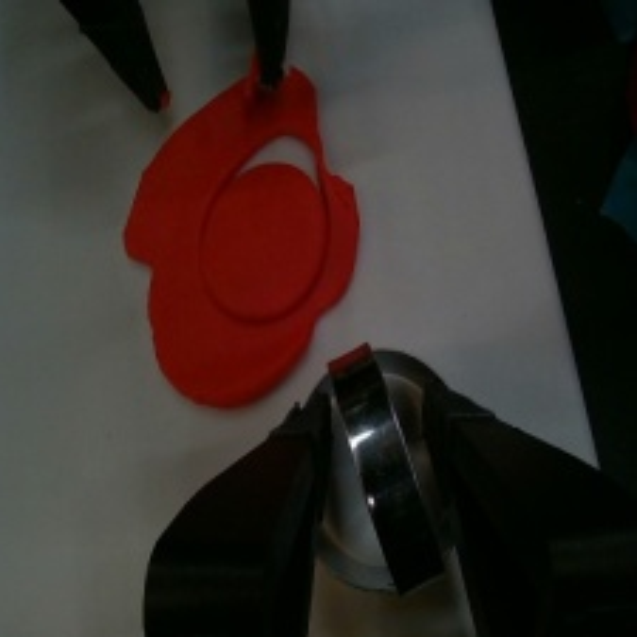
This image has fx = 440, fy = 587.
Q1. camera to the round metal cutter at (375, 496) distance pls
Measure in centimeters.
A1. approximately 10.4cm

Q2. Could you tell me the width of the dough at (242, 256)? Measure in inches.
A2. approximately 3.2in

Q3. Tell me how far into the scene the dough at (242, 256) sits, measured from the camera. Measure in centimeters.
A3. approximately 16.3cm

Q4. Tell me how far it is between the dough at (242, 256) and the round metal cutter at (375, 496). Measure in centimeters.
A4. approximately 9.1cm

